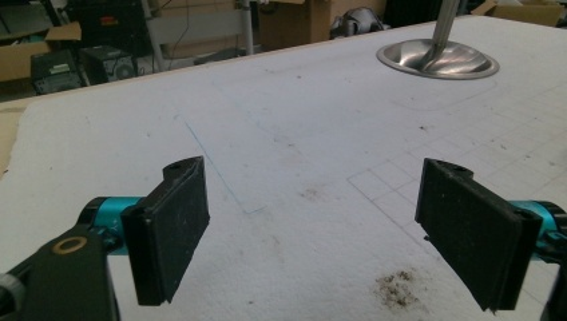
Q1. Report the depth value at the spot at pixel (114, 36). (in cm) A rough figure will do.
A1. 202 cm

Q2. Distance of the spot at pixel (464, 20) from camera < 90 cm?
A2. yes

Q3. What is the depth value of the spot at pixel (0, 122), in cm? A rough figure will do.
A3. 27 cm

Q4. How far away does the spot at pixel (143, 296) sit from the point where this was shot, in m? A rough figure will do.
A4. 0.07 m

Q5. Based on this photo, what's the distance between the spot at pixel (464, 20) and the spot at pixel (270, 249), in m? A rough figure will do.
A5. 0.64 m

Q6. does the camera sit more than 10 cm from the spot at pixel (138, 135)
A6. yes

